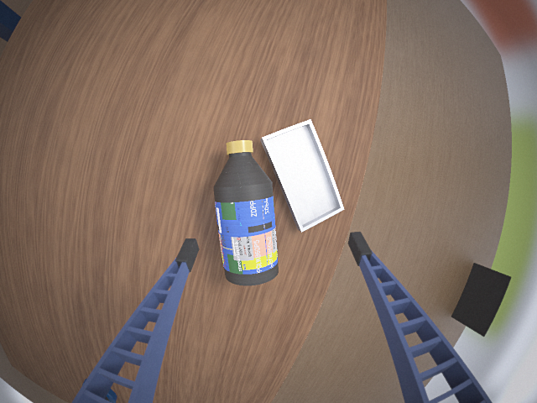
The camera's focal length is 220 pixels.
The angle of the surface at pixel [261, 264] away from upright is 75 deg.
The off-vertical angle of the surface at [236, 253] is 59 deg.
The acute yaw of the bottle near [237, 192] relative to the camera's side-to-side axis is 85 deg.
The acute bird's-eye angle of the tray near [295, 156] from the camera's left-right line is 66 deg.
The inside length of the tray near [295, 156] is 0.126 meters.
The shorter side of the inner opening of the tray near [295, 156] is 0.063 meters.
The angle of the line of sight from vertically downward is 14 deg.
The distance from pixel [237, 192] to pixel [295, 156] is 0.112 meters.
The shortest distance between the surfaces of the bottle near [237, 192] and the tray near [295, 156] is 0.018 meters.
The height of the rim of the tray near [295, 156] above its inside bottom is 0.011 meters.
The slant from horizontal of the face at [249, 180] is 34 deg.
